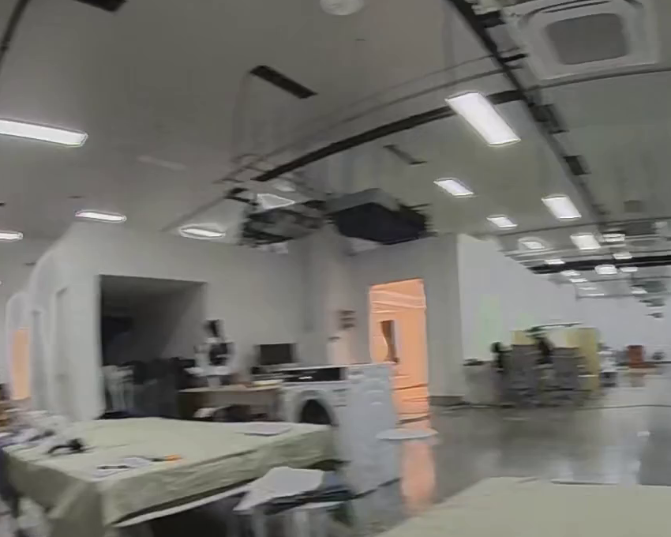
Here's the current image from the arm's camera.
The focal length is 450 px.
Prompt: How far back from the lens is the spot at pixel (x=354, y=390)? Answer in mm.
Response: 2732 millimeters

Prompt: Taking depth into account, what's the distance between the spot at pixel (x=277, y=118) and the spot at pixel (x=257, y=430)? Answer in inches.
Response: 279.2 inches

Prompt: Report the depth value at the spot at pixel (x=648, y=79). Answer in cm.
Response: 576.3 centimeters

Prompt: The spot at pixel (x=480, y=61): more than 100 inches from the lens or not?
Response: Yes

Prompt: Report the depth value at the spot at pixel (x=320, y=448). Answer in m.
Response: 1.907 meters

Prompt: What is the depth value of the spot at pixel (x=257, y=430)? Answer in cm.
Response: 197.2 centimeters

